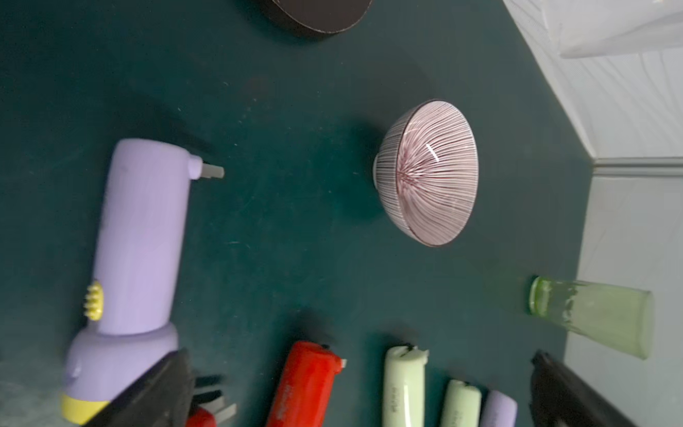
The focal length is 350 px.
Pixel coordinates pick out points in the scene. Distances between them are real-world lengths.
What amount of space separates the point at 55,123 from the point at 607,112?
751 millimetres

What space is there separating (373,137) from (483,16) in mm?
241

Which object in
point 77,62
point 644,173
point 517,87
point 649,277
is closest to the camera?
point 77,62

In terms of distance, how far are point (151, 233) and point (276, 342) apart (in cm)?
12.7

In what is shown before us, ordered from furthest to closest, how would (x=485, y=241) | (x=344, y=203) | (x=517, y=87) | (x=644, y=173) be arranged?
(x=644, y=173) → (x=517, y=87) → (x=485, y=241) → (x=344, y=203)

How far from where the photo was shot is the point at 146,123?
0.20 meters

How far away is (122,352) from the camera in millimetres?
168

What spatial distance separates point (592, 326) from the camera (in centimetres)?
46.8

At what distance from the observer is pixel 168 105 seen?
0.20 m

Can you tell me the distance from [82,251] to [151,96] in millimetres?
84

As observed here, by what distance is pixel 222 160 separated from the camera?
22.5 centimetres

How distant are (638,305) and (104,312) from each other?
55.8 cm

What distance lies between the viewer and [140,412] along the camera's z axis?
8.1cm

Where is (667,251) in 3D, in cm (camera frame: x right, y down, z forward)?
(60.9, 6.6, 61.6)

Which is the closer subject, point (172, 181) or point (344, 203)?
point (172, 181)

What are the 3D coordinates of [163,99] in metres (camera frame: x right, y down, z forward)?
(-0.102, -0.062, 0.201)

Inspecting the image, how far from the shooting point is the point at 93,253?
7.50 inches

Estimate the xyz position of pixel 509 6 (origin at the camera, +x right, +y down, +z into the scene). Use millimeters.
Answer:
(233, -269, 443)

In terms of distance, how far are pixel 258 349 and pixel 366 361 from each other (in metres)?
0.11

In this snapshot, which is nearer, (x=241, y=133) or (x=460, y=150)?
(x=241, y=133)

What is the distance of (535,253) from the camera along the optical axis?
0.54 metres

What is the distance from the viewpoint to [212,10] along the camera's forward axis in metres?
0.21
